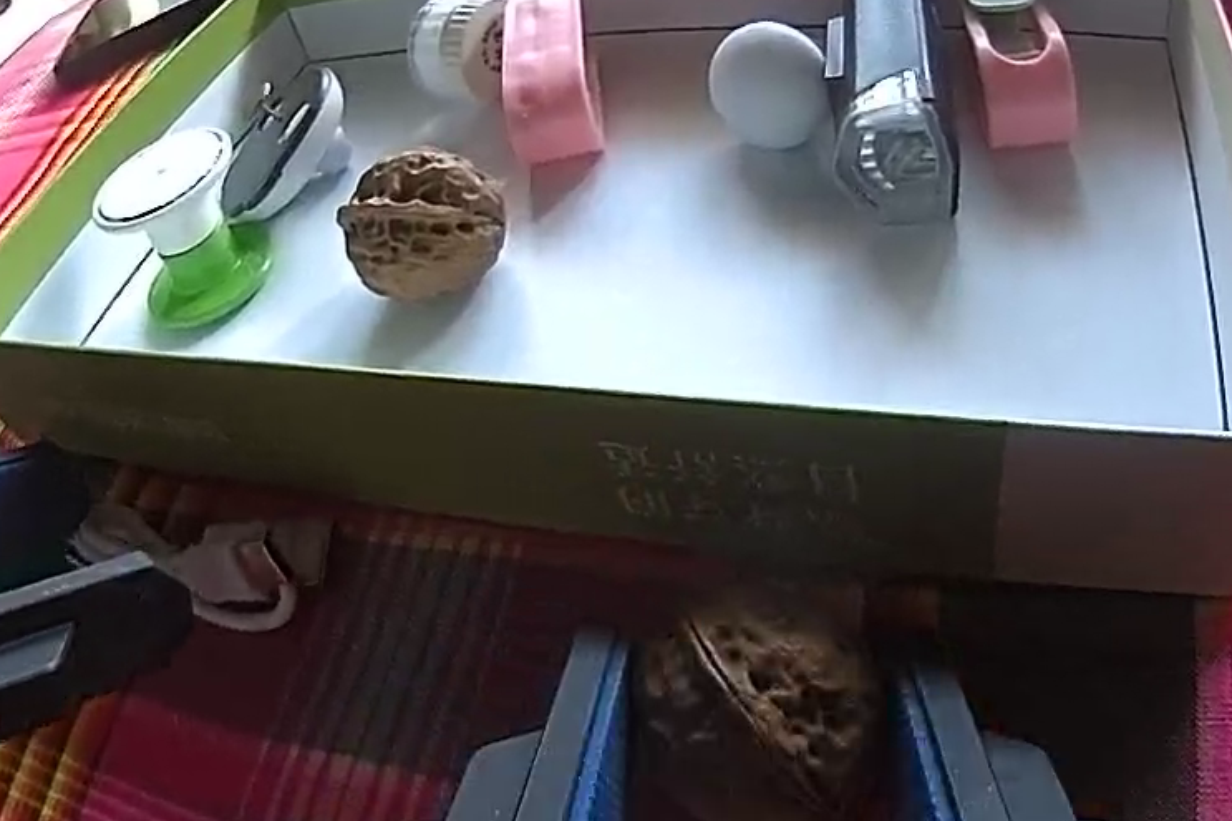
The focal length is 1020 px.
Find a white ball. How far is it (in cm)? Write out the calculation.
Position in the image: (768, 70)
Endpoints: (767, 22), (767, 148)
Size in pixels = 148 - 22 = 126 px
Actual size ~ 2.5 cm
Distance from the camera = focal length * actual size / size in pixels = 1020 * 2.5 / 126 = 20.2 cm
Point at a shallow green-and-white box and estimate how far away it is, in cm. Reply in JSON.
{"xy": [1063, 385], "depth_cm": 15.8}
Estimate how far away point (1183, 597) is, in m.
0.133
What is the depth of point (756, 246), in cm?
18.9
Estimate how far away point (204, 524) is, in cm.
16.9
